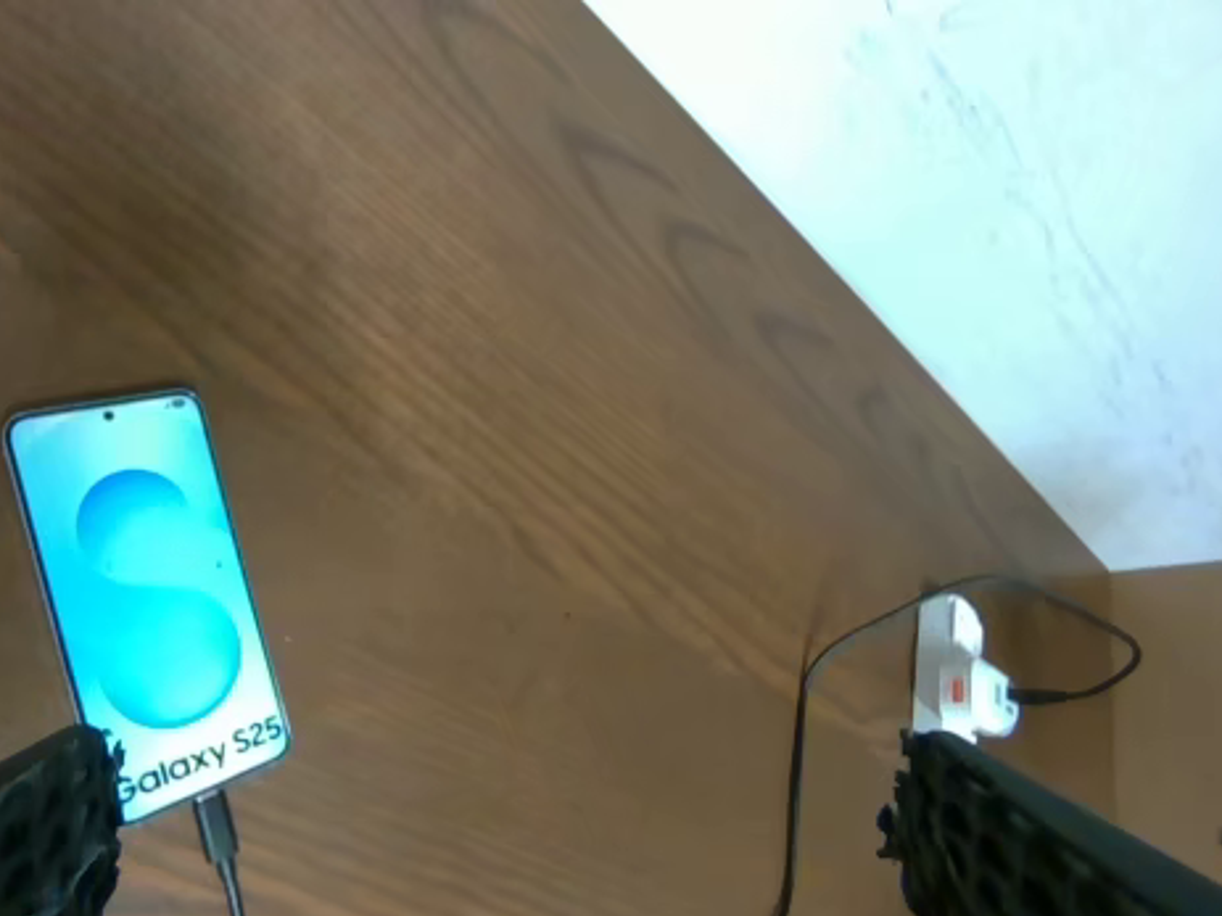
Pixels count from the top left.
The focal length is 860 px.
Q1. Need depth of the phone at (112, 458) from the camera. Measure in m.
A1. 0.305 meters.

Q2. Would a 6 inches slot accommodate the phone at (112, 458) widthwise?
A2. Yes.

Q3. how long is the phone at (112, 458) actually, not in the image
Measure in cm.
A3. 14.6 centimeters.

